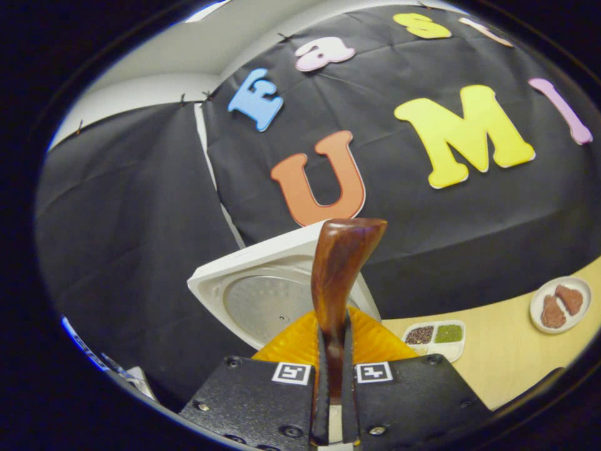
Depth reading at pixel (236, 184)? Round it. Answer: 31 inches
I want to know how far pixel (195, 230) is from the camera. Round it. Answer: 28 inches
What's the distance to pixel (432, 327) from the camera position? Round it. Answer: 14 inches
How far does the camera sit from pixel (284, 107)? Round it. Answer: 24 inches
